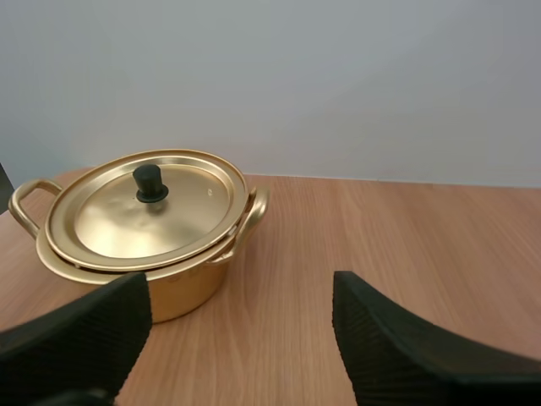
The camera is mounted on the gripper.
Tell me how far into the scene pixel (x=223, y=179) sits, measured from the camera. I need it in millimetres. 305 mm
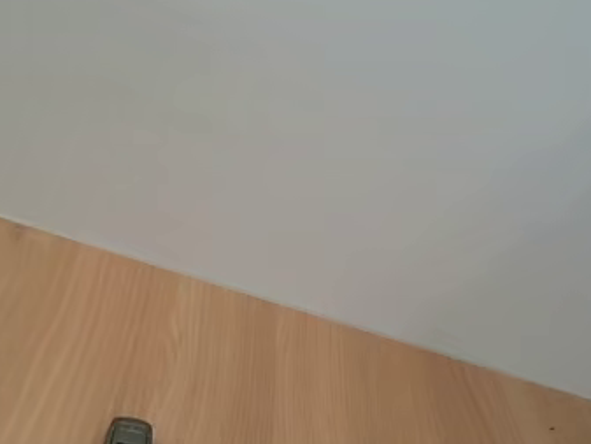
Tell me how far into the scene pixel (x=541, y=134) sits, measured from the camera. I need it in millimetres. 488 mm
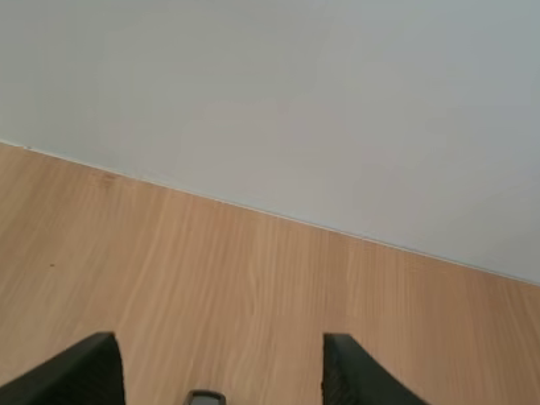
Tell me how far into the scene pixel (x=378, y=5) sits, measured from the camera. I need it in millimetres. 307 mm
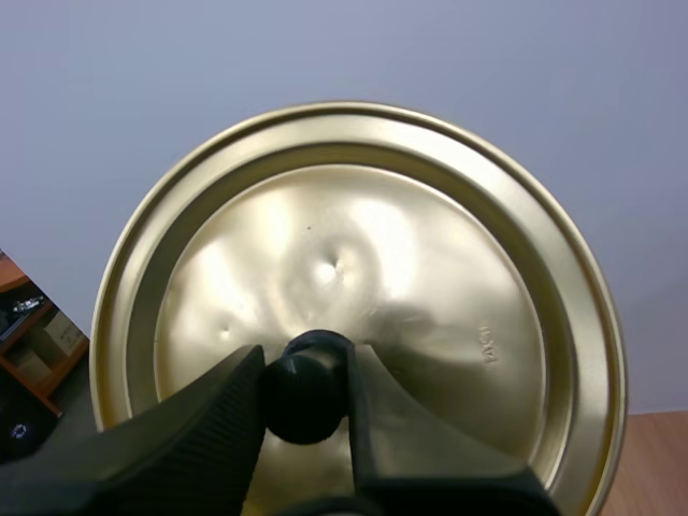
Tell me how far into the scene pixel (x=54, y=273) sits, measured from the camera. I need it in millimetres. 424 mm
